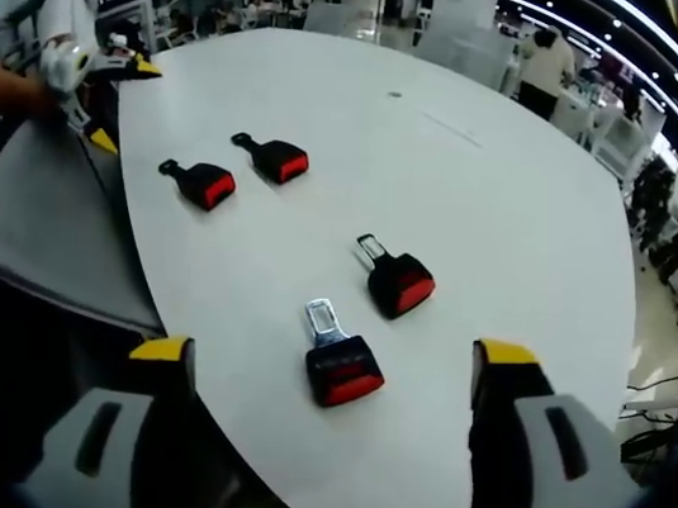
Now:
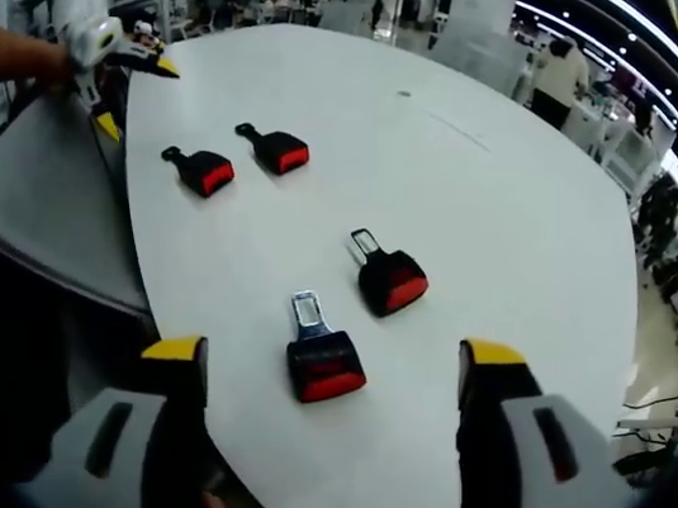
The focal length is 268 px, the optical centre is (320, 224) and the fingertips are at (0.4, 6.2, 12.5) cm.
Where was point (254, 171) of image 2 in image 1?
[254, 181]
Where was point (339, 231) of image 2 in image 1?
[343, 237]
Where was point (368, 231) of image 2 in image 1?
[373, 236]
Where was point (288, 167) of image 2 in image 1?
[288, 176]
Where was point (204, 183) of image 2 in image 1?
[206, 195]
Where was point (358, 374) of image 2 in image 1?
[376, 376]
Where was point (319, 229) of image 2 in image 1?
[324, 238]
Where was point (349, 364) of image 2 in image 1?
[367, 367]
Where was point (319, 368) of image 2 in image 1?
[339, 374]
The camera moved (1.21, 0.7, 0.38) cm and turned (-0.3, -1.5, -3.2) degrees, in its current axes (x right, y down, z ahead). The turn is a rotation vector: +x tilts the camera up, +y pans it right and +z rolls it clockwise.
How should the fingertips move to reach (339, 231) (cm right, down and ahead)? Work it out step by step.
In image 1: (343, 237)
Lens distortion: too large to triangulate
Depth by eye ≈ 27.5 cm
Right of the camera = (x − centre x) × depth ÷ focal length = (339 − 320) × 27.5 ÷ 268 = 1.9 cm
Down from the camera = (y − centre y) × depth ÷ focal length = (231 − 224) × 27.5 ÷ 268 = 0.7 cm
Offset = (right, down, depth) − fingertips = (1.9, 0.7, 27.5) − (0.4, 6.2, 12.5) = (1.5, -5.5, 15.0) cm
Between the fingers? no
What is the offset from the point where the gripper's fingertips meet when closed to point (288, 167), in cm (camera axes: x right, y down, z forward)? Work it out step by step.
In image 1: (288, 176)
Lens distortion: small
With the camera's turn undone = (288, 176) rotated by (0.3, 1.5, 3.2) degrees = (298, 173)
Parallax in x = 298 − 288 = 10 px
Pixels from centre = 298 − 320 = -22 px
Depth = (focal length × move right − pixels from centre × move ahead) ÷ parallax = (268 × 1.21 − (-22) × 0.38) ÷ 10 = (324.28 − (-8.36)) ÷ 10 = 332.64 ÷ 10 = 33.3 cm
Right of the camera = (x − centre x) × depth ÷ focal length = (288 − 320) × 33.3 ÷ 268 = -4.0 cm
Down from the camera = (y − centre y) × depth ÷ focal length = (167 − 224) × 33.3 ÷ 268 = -7.1 cm
Offset = (right, down, depth) − fingertips = (-4.0, -7.1, 33.3) − (0.4, 6.2, 12.5) = (-4.4, -13.3, 20.8) cm
Between the fingers? no
